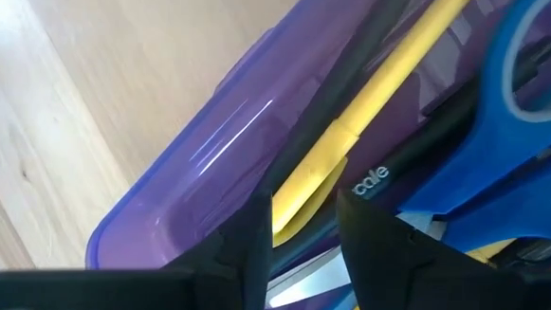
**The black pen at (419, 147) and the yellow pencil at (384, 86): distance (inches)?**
It's about 1.0 in.

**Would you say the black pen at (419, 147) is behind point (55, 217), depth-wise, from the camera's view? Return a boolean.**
false

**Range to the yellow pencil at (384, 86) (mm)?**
Somewhere near 107 mm.

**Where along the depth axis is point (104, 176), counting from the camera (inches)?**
It's 6.5 in away.

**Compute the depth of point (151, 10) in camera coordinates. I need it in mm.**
The depth is 144 mm.

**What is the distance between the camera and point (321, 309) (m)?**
I'd say 0.132 m.

